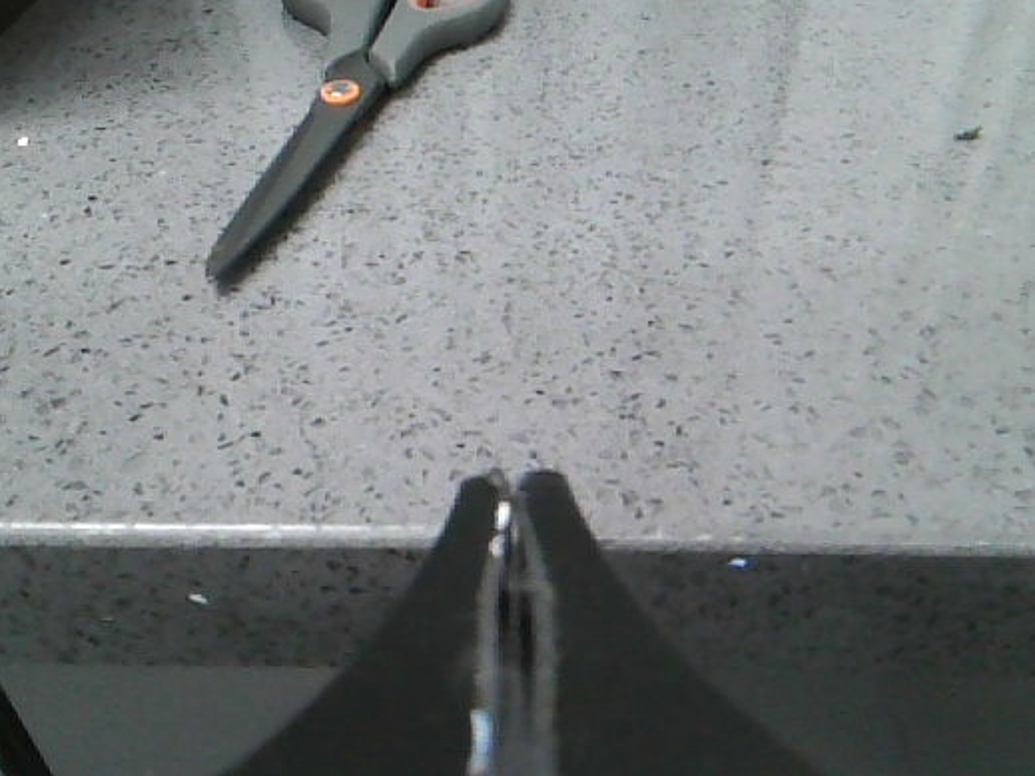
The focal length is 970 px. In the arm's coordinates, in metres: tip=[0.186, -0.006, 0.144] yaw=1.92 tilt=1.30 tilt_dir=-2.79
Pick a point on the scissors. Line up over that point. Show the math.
Scissors: pixel (361, 78)
Spot straight below the gripper: (524, 717)
Gap right in the picture: about -0.041 m
Gap up in the picture: about 0.184 m
Picture right, in the arm's axes = (cos(yaw), sin(yaw)) = (cos(1.92), sin(1.92)) = (-0.342, 0.940)
Picture up, in the arm's axes = (-sin(yaw), cos(yaw)) = (-0.940, -0.342)
Move = gap right * picture right + gap up * picture up = -0.041 * (-0.342, 0.940) + 0.184 * (-0.940, -0.342) = (-0.159, -0.101) m
Target = tip + move = (0.186, -0.006) + (-0.159, -0.101) = (0.027, -0.107) m
Length of the move = sqrt((-0.159)^2 + (-0.101)^2) = 0.188 m
Lined up before the move (within 0.02 m)? 0.188 >= 0.02, so no
